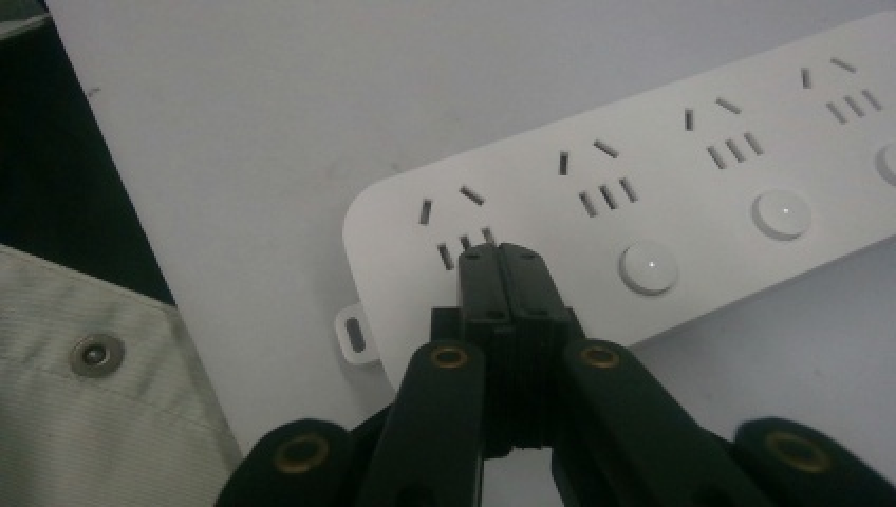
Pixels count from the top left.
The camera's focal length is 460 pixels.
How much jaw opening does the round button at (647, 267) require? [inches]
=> 0.6 in wide.
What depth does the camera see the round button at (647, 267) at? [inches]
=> Depth: 4.7 in.
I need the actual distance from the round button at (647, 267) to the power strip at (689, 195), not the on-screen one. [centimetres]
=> I get 2.7 cm.
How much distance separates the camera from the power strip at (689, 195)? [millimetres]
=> Estimated at 128 mm.
